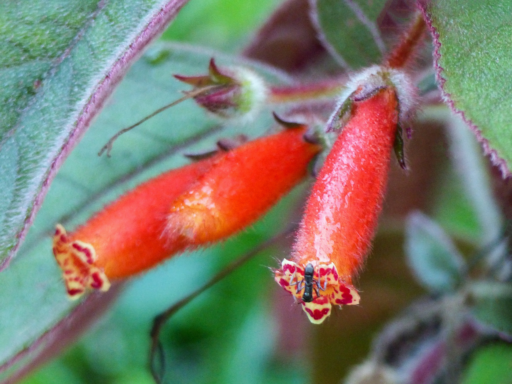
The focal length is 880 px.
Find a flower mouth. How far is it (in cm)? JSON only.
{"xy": [319, 288], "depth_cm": 9.9}
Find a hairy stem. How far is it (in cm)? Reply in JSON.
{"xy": [305, 91], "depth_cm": 12.7}
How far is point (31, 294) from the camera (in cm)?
12.1
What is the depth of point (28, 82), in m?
0.10
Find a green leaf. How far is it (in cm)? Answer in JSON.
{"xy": [432, 254], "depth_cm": 14.5}
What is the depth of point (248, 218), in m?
0.11
